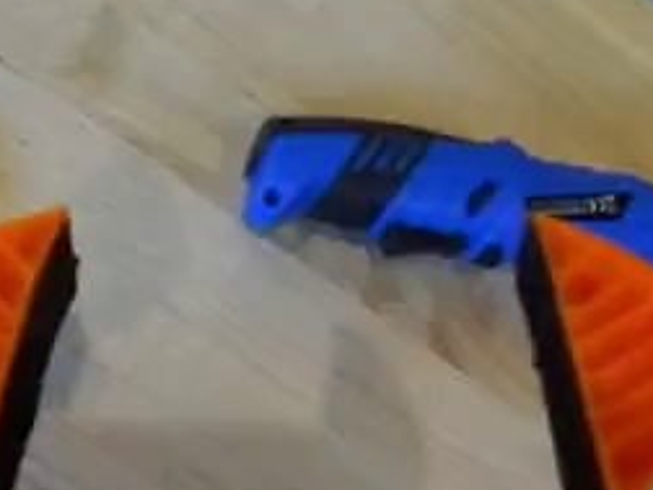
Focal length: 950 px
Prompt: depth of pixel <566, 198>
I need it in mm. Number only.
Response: 365

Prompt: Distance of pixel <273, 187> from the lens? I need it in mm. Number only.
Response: 342

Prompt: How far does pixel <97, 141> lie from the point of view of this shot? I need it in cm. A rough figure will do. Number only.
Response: 36

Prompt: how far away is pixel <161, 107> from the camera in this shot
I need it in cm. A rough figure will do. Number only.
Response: 37

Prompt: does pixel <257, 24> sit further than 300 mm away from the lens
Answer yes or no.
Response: Yes

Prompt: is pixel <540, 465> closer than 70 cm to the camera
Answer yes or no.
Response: Yes

